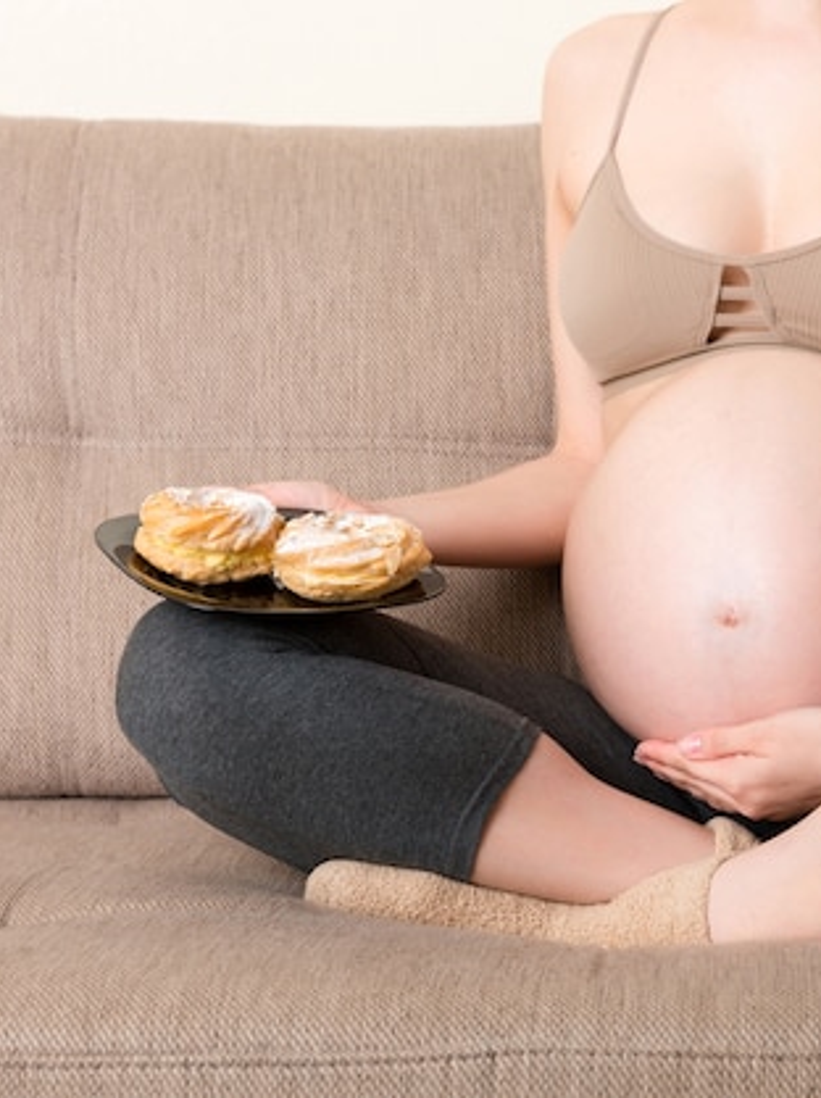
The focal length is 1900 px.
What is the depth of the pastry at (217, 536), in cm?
123.9
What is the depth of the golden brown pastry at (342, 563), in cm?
124.0
